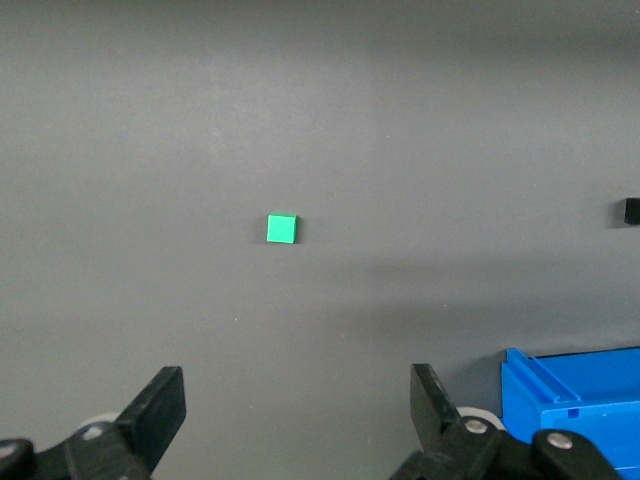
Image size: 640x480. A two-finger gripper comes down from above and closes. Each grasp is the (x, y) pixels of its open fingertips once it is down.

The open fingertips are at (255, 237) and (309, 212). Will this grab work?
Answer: Yes

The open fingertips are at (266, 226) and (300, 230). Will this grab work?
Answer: Yes

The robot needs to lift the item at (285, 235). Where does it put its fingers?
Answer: [[263, 225], [303, 227]]

